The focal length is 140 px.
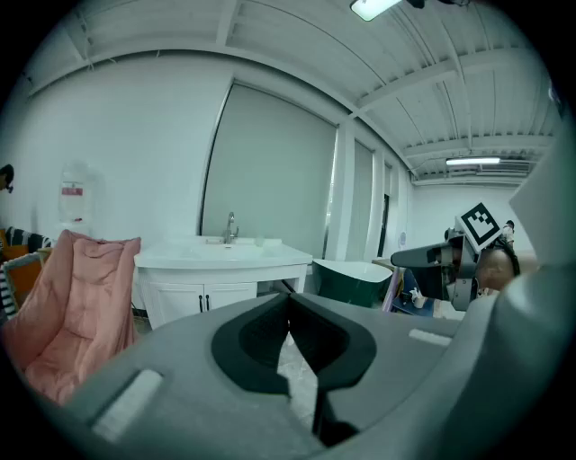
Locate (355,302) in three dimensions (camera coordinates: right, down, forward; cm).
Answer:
(60.7, 65.9, 106.1)

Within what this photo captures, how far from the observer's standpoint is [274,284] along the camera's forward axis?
3.968 feet

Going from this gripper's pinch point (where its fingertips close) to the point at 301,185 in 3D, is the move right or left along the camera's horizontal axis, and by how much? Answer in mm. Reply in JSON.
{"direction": "right", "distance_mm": 150}

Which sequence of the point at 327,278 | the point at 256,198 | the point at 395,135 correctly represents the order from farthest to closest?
the point at 395,135, the point at 256,198, the point at 327,278

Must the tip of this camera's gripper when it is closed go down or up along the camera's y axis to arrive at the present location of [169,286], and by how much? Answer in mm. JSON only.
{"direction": "down", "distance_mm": 232}

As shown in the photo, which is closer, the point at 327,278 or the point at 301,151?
the point at 327,278

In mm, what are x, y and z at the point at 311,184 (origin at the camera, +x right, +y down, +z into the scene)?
(287, -547, 1597)

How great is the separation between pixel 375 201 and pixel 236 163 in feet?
7.513

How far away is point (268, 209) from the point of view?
1.362 metres

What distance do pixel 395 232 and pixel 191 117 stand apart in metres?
3.713

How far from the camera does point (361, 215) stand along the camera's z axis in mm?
2065

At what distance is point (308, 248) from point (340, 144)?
153.3cm

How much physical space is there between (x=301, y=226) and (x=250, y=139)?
42.85 inches

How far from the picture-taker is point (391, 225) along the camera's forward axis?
2.569 metres

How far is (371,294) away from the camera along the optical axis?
1008mm

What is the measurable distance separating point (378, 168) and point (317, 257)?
6.621 ft

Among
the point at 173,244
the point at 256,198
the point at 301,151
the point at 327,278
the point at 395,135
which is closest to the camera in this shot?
the point at 173,244

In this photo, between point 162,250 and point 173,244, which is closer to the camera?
point 162,250

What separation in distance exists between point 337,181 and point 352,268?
1.153m

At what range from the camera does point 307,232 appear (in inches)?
64.11

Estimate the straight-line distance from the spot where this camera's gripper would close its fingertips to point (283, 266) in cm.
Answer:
71.7

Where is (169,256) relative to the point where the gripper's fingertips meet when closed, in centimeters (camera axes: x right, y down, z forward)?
(-59.3, 8.2, 42.8)

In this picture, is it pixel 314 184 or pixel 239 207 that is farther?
pixel 314 184

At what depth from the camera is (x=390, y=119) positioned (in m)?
1.577

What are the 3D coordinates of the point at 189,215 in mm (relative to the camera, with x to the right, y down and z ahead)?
(-758, -108, 906)

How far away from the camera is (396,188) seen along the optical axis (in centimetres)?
248.8

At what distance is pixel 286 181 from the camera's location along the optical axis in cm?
142.8
